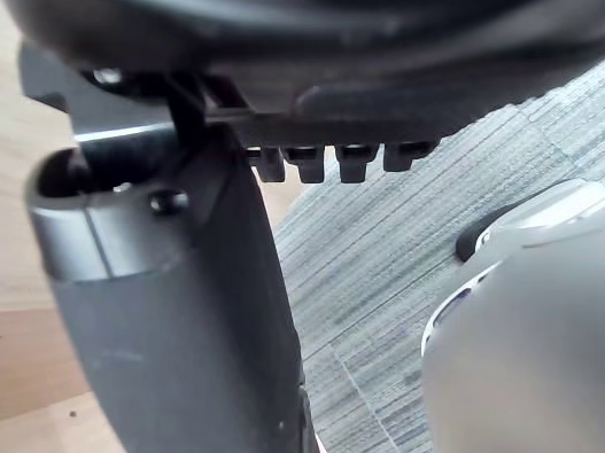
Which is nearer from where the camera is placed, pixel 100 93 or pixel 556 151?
pixel 100 93

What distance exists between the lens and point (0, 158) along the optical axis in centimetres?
24.6

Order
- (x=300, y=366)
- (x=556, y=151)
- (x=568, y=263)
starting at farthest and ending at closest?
(x=556, y=151)
(x=568, y=263)
(x=300, y=366)

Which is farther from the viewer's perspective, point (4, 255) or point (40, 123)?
point (4, 255)

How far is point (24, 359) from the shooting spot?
43.8cm

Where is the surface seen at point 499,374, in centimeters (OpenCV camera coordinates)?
(6.1, 4.6, 10.5)

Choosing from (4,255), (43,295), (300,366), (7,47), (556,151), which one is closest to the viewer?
(300,366)

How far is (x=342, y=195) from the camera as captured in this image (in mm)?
621

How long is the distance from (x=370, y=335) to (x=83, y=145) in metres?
0.58

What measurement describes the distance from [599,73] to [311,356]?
62.3cm

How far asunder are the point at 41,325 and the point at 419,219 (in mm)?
528

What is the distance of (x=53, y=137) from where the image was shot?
261mm

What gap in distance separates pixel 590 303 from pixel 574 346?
1.8cm

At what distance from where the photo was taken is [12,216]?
0.917 feet

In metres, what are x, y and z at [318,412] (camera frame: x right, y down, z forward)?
(0.029, 0.326, 0.603)

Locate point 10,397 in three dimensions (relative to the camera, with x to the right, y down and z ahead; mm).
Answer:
(-422, 248, 502)

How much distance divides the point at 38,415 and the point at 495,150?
87.0 centimetres

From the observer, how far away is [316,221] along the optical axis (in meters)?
0.64

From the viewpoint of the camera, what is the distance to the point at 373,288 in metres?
0.58

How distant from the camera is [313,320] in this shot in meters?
0.62

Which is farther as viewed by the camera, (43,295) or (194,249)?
(43,295)

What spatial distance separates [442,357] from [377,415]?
0.51 meters

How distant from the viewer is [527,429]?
88mm
